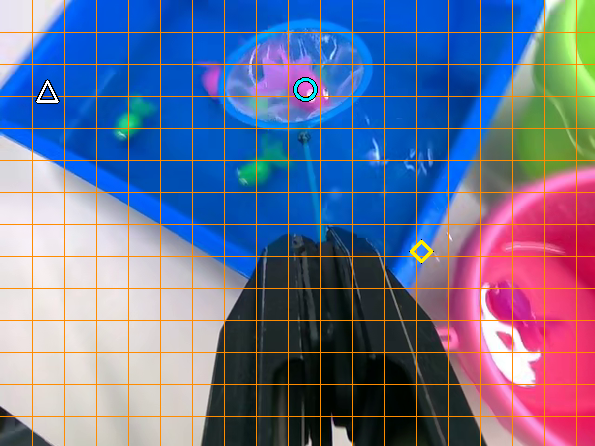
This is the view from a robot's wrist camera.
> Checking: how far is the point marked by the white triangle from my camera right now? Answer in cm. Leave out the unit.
24.0
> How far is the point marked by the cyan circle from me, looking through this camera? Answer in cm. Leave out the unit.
18.5
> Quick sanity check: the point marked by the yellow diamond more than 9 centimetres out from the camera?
Yes.
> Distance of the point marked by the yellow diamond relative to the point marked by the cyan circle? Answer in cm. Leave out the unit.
9.8
